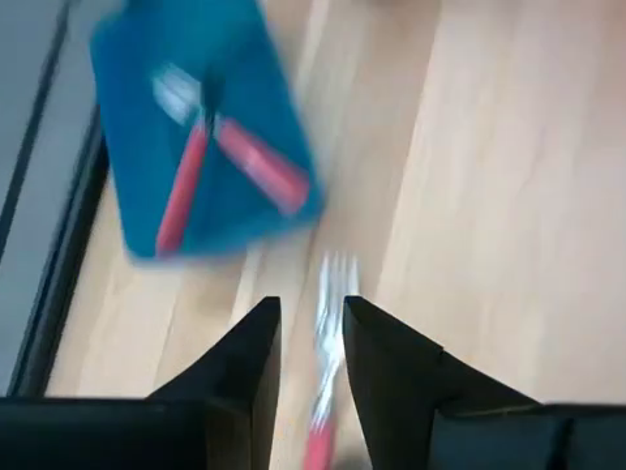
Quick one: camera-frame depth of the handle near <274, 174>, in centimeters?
26.5
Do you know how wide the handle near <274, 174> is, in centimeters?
2.3
